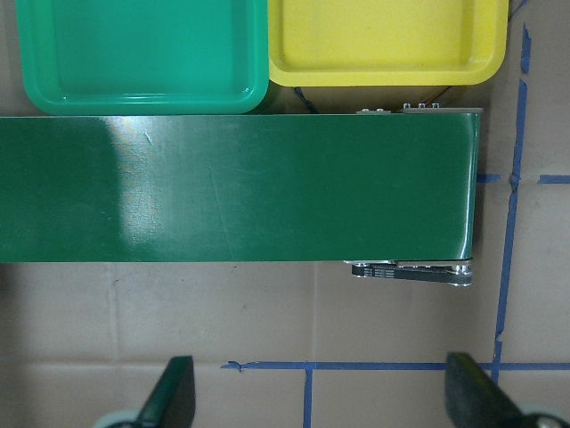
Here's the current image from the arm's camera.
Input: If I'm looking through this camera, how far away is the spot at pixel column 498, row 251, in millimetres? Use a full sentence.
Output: From the viewpoint of this photo, the spot at pixel column 498, row 251 is 501 millimetres away.
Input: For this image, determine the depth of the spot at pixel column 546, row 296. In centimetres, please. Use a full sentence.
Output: The spot at pixel column 546, row 296 has a depth from the camera of 51 centimetres.
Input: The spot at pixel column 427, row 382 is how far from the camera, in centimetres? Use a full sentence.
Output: The range from the camera to the spot at pixel column 427, row 382 is 53 centimetres.
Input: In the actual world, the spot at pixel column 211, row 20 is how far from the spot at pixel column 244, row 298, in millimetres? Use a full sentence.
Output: As the crow flies, the spot at pixel column 211, row 20 to the spot at pixel column 244, row 298 is 324 millimetres.
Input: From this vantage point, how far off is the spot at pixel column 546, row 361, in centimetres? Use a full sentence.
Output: The spot at pixel column 546, row 361 sits 52 centimetres from the camera.
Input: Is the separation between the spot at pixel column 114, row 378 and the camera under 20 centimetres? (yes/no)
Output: No
